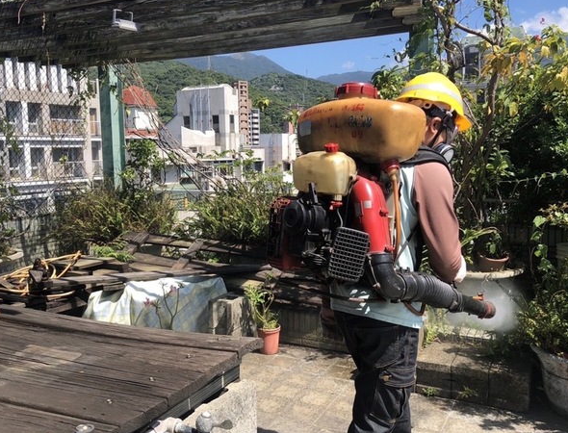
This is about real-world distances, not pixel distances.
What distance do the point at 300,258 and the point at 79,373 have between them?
3.56ft

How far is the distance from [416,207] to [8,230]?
18.2 ft

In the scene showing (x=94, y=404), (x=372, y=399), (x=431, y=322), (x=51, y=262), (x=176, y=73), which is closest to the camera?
(x=94, y=404)

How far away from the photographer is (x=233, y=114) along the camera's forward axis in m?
74.3

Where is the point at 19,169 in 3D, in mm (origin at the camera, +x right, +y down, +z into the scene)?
(-3677, -649, 7456)

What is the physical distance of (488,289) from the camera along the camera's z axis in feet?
14.8

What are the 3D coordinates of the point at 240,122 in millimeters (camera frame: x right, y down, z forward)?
(-5715, -12260, 69546)

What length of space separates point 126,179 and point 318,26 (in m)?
3.46

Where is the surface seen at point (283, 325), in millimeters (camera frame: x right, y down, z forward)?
(-4, 1039, 5042)

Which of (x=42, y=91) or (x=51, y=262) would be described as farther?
(x=42, y=91)

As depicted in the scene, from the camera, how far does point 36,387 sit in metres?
2.18

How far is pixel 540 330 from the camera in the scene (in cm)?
350

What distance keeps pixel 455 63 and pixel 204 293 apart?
315 cm

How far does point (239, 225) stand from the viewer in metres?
5.92

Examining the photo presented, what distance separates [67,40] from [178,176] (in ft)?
7.67

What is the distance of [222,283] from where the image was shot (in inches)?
203

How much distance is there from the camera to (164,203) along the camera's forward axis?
7.30 m

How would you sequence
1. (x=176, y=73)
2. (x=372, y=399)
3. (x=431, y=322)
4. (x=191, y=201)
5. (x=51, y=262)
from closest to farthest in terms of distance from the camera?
1. (x=372, y=399)
2. (x=431, y=322)
3. (x=51, y=262)
4. (x=191, y=201)
5. (x=176, y=73)

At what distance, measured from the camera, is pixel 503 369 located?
147 inches

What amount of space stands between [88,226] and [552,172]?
5.35 metres

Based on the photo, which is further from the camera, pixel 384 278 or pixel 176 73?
pixel 176 73

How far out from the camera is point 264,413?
3751 mm

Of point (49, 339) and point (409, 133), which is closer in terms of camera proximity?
point (409, 133)
